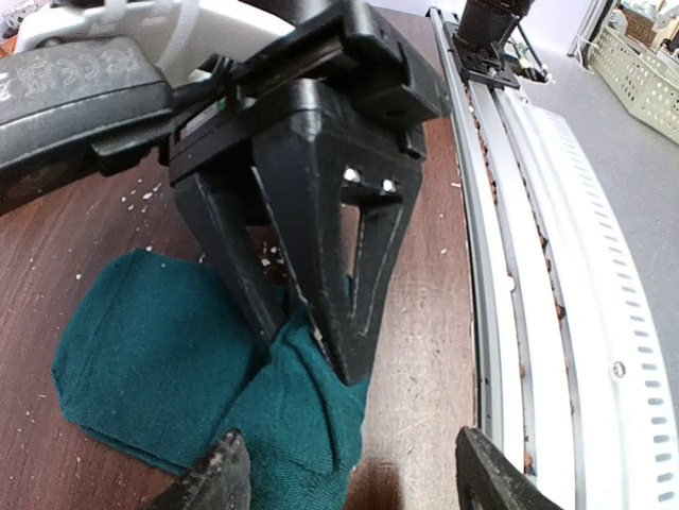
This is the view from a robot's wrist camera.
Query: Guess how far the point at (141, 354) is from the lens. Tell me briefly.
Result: About 126 millimeters.
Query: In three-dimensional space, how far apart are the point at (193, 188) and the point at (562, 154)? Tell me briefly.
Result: About 294 millimeters.
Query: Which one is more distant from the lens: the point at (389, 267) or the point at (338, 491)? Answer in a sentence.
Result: The point at (389, 267) is further away.
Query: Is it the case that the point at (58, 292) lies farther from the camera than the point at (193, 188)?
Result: Yep.
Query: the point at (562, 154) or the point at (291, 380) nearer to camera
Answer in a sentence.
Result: That would be the point at (291, 380).
